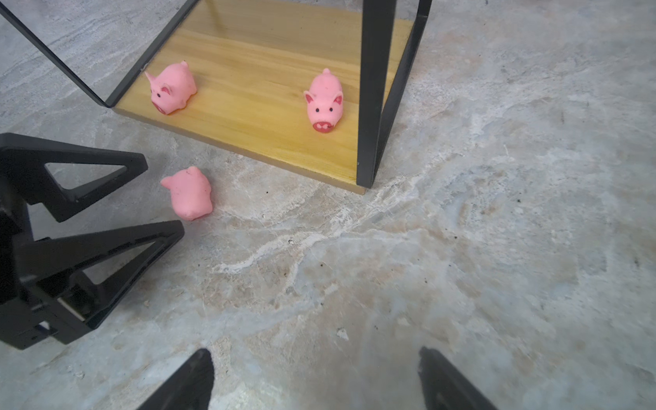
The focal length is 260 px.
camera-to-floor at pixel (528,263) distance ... 19.2 centimeters
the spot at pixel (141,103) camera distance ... 27.1 centimeters
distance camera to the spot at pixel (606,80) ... 25.3 centimeters
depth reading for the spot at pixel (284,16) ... 31.0 centimeters
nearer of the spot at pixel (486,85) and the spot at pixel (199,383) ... the spot at pixel (199,383)
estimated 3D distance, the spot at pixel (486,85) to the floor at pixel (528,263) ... 16.3 centimeters
